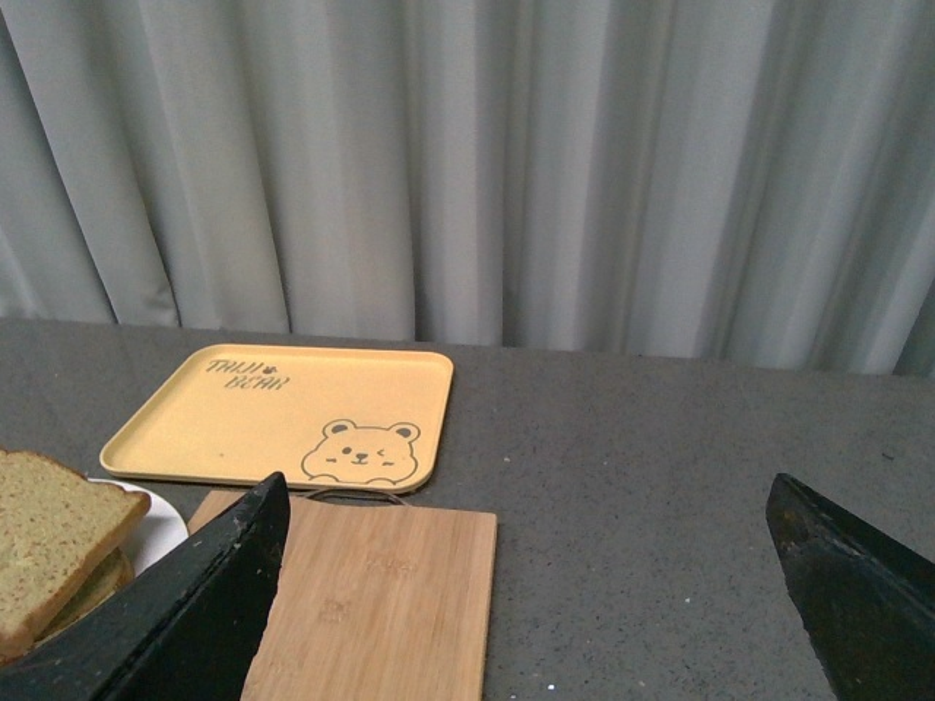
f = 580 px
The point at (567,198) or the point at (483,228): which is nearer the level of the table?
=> The point at (483,228).
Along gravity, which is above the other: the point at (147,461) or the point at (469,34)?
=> The point at (469,34).
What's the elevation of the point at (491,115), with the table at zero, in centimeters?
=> Approx. 26.6 centimeters.
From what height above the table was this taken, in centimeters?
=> Approx. 34.8 centimeters.
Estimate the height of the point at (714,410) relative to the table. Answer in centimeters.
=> Approx. 0.0 centimeters.
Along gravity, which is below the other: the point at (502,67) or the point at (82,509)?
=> The point at (82,509).
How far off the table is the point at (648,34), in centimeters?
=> Approx. 33.8 centimeters.
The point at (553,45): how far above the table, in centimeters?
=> Approx. 32.8 centimeters.
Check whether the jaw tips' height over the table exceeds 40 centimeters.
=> No.
